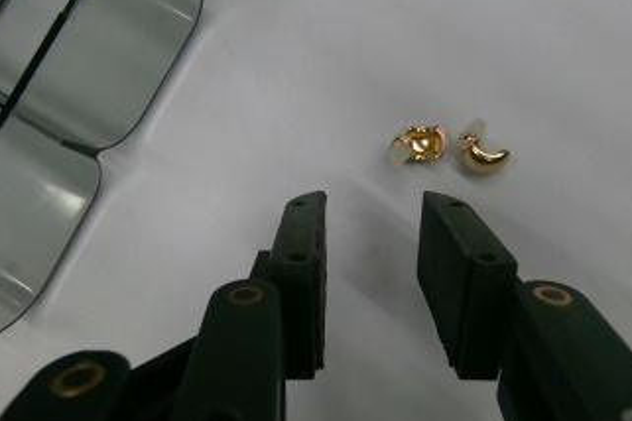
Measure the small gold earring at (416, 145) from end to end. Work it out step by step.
Actual span ≈ 1.5 cm
Opposite edges: (390, 145), (443, 145)
Span in pixels = 443 - 390 = 53 px
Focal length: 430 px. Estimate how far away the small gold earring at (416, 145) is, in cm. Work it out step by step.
Distance = focal length · actual span / span in pixels = 430 · 1.5 / 53 = 12.2 cm
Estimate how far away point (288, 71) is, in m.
0.129
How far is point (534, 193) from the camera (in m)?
0.124
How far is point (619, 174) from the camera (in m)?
0.123
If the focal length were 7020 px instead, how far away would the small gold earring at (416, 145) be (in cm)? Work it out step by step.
Distance = focal length · actual span / span in pixels = 7020 · 1.5 / 53 = 198.7 cm
